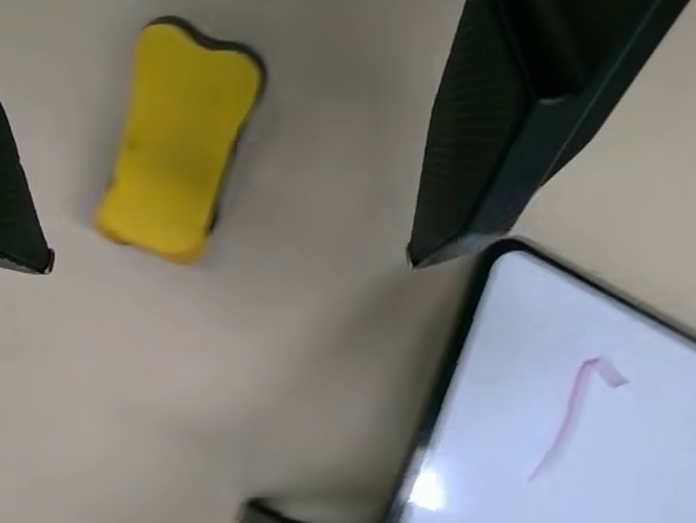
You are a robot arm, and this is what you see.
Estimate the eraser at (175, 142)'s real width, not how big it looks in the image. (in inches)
1.3 inches.
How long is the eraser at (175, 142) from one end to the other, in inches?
2.6 inches.
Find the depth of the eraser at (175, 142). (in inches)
6.2 inches.
